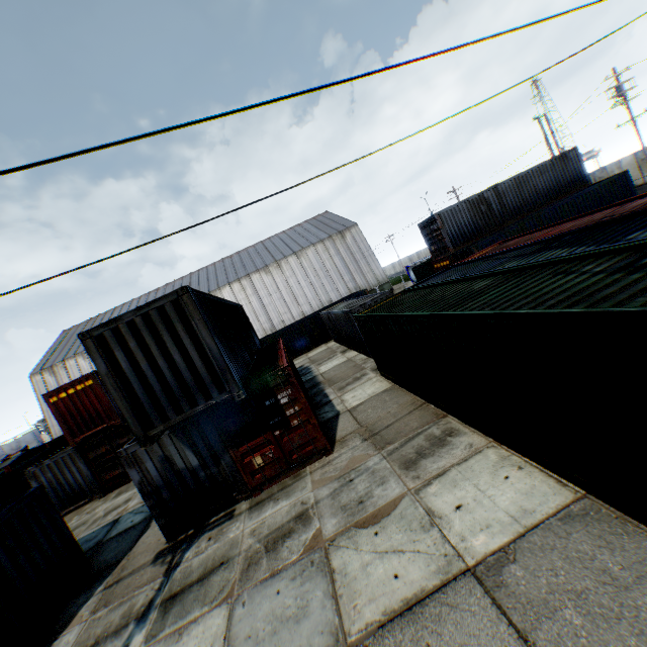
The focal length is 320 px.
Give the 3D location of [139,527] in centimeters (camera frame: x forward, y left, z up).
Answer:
(1117, 637, -703)

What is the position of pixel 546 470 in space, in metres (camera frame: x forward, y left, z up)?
(5.60, -3.86, -2.55)

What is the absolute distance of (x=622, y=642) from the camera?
3.24 metres

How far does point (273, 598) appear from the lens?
225 inches

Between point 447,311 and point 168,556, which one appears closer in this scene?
point 447,311

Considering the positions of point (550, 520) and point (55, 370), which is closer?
point (550, 520)

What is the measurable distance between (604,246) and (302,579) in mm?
7989

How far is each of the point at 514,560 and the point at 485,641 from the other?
1.10 m

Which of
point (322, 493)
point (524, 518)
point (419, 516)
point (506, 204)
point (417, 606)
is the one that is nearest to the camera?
point (417, 606)

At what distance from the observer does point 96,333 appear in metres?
7.32

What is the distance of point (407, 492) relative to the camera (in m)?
6.66

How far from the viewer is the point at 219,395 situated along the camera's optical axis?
7738 mm

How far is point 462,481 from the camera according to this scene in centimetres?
625

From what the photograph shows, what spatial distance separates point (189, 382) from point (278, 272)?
38.7 metres

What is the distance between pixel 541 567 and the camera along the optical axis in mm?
4211

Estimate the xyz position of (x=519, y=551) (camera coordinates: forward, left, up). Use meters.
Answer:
(4.53, -2.74, -3.19)

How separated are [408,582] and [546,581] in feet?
5.99

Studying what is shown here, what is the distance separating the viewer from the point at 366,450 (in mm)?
9000

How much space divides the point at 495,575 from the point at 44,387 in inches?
2086

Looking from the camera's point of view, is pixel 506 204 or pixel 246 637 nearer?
pixel 246 637

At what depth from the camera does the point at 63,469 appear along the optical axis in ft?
53.6

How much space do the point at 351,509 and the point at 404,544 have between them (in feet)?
5.57

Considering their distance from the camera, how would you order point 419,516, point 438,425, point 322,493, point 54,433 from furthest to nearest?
point 54,433
point 438,425
point 322,493
point 419,516
